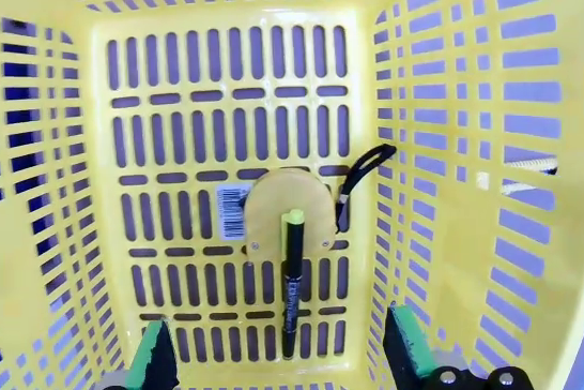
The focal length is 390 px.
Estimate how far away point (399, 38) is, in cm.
19.3
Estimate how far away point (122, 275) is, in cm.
27.5
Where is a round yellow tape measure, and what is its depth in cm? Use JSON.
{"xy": [286, 213], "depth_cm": 23.3}
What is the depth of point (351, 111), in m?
0.247
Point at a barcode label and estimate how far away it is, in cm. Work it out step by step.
Pixel: (233, 211)
Opposite edges: (233, 185), (233, 239)
Size in the image = 239 − 185 = 54 px
Physical size ≈ 3.8 cm
Distance from the camera = focal length × physical size ÷ size in the image = 390 × 3.8 ÷ 54 = 27.4 cm
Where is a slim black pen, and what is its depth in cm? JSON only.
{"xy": [291, 287], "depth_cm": 24.7}
